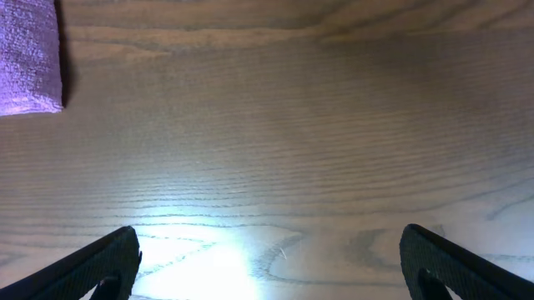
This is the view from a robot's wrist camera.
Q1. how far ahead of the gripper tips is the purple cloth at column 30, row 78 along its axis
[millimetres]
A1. Approx. 150 millimetres.

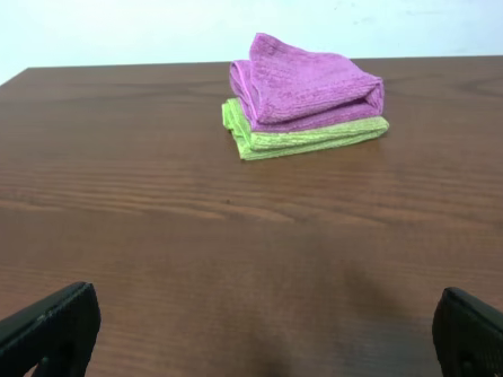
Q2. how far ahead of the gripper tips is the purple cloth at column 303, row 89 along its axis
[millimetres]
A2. Approx. 295 millimetres.

